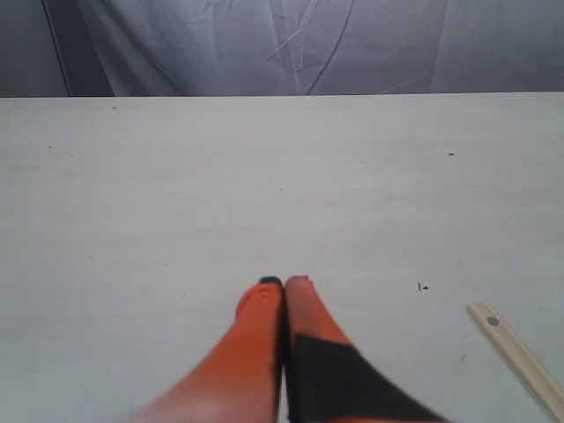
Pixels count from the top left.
What's the distance from my viewpoint to the spot at pixel x=111, y=174? (Unit: mm) Answer: 479 mm
What is the distance between the camera and the spot at pixel x=211, y=73? (Unit: mm) Answer: 814 mm
I need to know which is nearer the camera, the spot at pixel x=25, y=160 or the spot at pixel x=340, y=56. Answer: the spot at pixel x=25, y=160
how much further is the spot at pixel x=337, y=46 than the spot at pixel x=153, y=218 from the cam
(Unit: mm) Answer: 356 mm
What's the distance from my viewpoint to the spot at pixel x=194, y=153? (Unit: mm) Answer: 524 mm
Kindly provide the distance between the spot at pixel x=111, y=174 and the spot at pixel x=25, y=160. (Unit: mm) Answer: 109 mm
